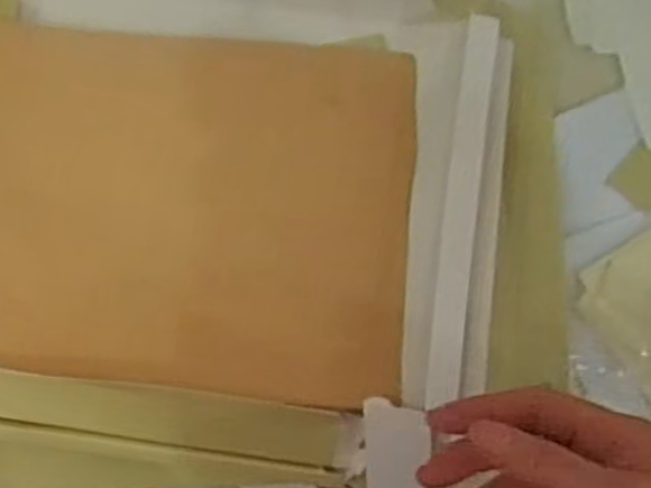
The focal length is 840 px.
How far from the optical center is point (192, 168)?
1.559ft

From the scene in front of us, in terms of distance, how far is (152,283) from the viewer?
466 mm

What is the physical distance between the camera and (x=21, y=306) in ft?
1.457

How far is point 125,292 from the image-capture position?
1.515 ft

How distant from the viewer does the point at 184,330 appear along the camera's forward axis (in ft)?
1.537

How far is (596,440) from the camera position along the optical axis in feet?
1.233

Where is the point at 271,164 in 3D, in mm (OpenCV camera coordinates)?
(-33, -45, 485)

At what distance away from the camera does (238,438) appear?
45.6 centimetres

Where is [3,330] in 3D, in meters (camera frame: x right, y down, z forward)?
(-0.178, 0.049, 0.440)

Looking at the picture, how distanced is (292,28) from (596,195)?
0.674ft

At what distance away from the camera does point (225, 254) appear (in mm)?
477

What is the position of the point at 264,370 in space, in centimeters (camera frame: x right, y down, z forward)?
(-3.6, 7.1, 47.6)

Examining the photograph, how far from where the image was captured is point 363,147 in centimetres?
49.4

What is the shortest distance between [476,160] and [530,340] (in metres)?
0.119
